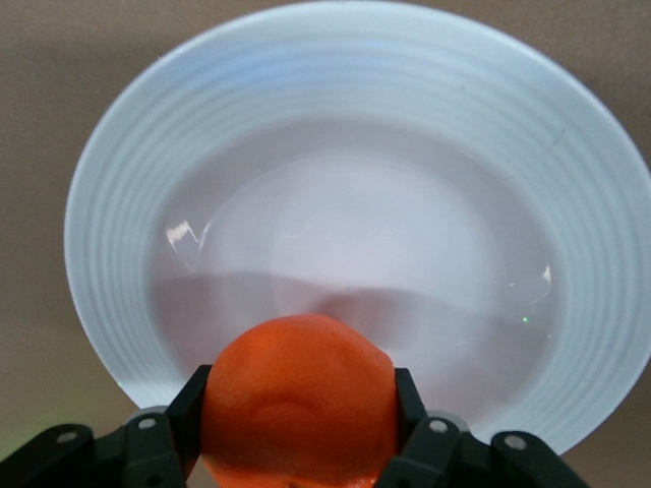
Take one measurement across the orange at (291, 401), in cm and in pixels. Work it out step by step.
Actual span ≈ 6.1 cm
Edge pixels: (203, 401), (396, 401)
Span in the image = 396 − 203 = 193 px
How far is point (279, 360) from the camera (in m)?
0.120
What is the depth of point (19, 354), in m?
0.233
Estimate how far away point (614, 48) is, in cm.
12.5
